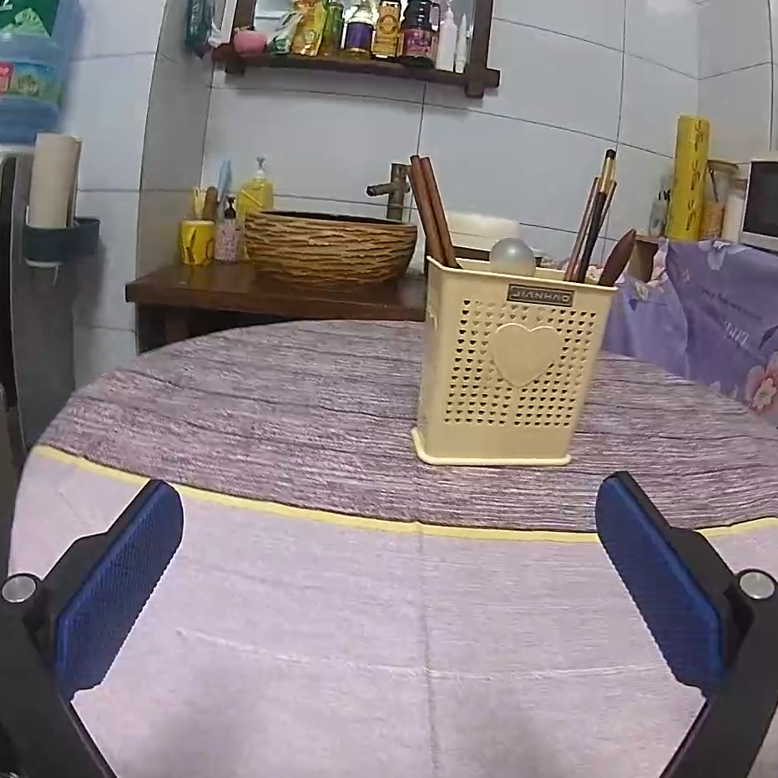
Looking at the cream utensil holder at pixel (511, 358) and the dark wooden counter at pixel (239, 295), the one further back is the dark wooden counter.
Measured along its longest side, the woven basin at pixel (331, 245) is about 14.1 inches.
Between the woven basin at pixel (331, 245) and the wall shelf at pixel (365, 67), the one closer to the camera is the woven basin.
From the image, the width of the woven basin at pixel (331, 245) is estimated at 5.5 inches.
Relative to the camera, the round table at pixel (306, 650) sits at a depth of 8.1 inches.
